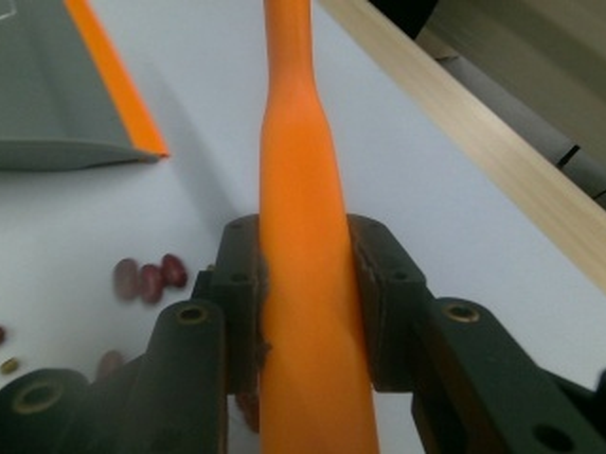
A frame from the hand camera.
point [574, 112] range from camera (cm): 117.0
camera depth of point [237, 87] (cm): 24.2
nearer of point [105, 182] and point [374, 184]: point [105, 182]
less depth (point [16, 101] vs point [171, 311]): point [171, 311]
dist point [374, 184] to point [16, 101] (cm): 18.2
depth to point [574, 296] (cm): 20.7
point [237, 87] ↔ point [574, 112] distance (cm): 122.4
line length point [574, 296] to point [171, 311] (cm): 20.5
